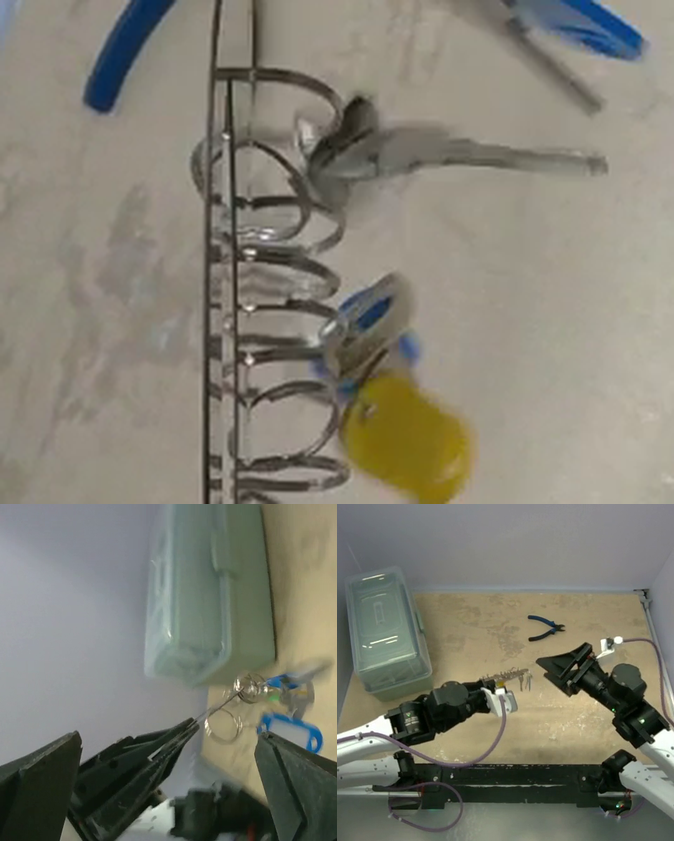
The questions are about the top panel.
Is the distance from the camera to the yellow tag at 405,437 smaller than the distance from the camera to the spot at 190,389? yes
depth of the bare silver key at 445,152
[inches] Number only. 17.9
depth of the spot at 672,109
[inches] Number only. 15.7
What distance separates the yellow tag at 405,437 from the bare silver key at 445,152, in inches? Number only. 4.7
